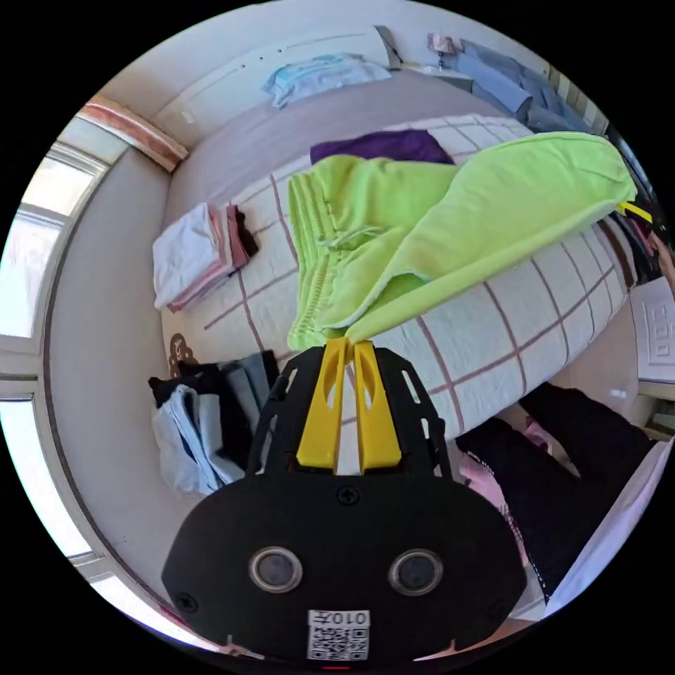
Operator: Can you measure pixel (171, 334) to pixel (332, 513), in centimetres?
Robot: 85.4 cm
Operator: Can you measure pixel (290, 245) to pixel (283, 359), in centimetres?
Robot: 31.2 cm
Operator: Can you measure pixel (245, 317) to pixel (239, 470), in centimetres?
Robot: 39.2 cm
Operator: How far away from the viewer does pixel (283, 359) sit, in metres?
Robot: 0.473 m
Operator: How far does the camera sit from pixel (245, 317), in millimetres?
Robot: 515 mm
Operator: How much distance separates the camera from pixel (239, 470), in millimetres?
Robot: 271 mm
